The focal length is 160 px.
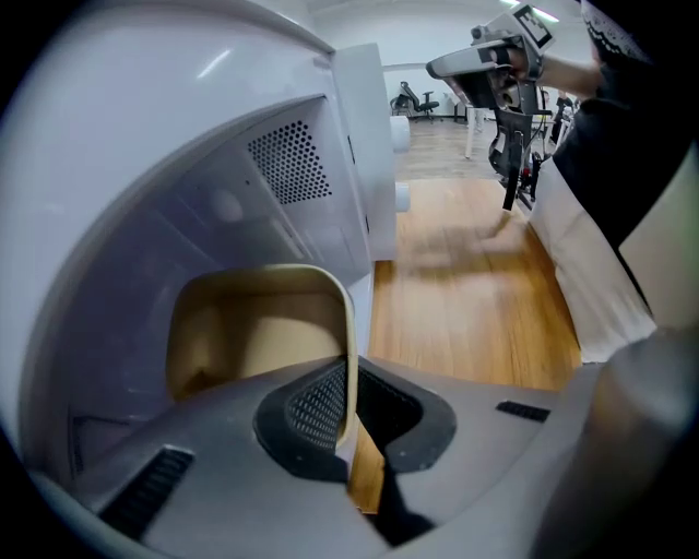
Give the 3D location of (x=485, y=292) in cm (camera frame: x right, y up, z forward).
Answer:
(19.5, -2.0, 19.6)

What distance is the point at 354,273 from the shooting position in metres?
0.20

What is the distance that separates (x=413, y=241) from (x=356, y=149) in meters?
0.19

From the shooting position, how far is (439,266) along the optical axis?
0.773 ft

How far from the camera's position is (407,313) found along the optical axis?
0.698ft

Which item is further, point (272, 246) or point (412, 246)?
point (412, 246)

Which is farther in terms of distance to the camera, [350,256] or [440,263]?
[440,263]

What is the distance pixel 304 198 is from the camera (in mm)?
128

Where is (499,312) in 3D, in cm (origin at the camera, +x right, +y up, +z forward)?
(20.6, -4.8, 17.6)

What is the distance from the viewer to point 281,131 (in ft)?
0.27

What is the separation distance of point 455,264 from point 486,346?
0.414ft

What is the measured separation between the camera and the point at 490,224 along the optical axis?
24.8 centimetres

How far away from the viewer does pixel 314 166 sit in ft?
0.34

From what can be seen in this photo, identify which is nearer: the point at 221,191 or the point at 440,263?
the point at 221,191

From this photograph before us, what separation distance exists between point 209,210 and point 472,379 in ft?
1.17

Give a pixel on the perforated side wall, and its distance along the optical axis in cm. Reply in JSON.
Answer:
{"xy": [289, 164], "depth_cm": 10.1}

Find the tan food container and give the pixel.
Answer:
(257, 326)

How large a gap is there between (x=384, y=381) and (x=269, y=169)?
16.1 centimetres

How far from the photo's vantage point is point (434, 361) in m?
0.17
